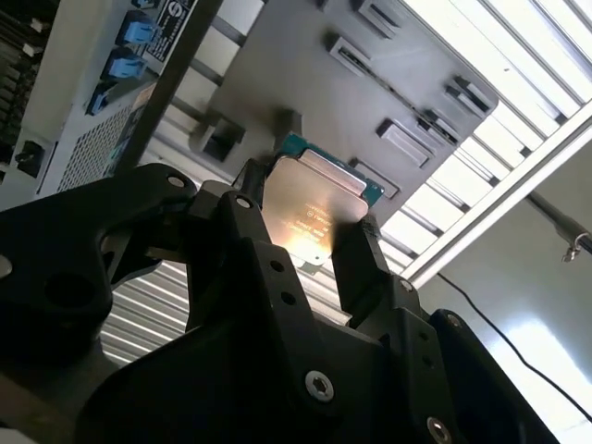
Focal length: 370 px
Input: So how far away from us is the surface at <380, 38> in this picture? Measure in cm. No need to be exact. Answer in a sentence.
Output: Seen from the camera, the surface at <380, 38> lies at a depth of 30 centimeters.
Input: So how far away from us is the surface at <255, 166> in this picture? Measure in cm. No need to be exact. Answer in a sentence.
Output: Seen from the camera, the surface at <255, 166> lies at a depth of 14 centimeters.
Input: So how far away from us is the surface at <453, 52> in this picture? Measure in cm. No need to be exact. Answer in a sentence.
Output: Seen from the camera, the surface at <453, 52> lies at a depth of 32 centimeters.
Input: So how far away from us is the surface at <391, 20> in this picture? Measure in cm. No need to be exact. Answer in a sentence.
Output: Seen from the camera, the surface at <391, 20> lies at a depth of 28 centimeters.
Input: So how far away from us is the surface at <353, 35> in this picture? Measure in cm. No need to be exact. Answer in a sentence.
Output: Seen from the camera, the surface at <353, 35> lies at a depth of 30 centimeters.
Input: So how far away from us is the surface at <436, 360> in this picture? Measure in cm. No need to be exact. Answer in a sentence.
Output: Seen from the camera, the surface at <436, 360> lies at a depth of 9 centimeters.
